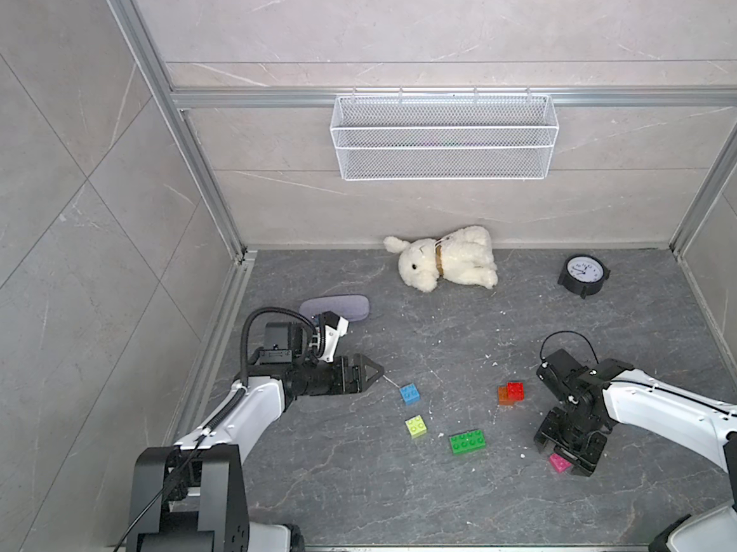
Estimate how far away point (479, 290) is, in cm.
113.8
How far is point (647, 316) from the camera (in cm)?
109.1
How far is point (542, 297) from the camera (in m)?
1.126
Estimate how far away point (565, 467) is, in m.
0.854
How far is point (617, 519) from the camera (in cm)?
81.3
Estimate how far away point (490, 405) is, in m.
0.947
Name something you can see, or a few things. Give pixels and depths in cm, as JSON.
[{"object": "black round clock", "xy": [583, 275], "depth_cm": 113.6}, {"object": "white plush dog toy", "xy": [464, 253], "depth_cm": 107.7}, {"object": "lime lego brick", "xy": [416, 426], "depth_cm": 90.1}]
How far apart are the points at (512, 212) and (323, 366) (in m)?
0.639
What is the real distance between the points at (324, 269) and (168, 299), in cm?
35.9
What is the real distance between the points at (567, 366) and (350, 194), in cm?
68.2
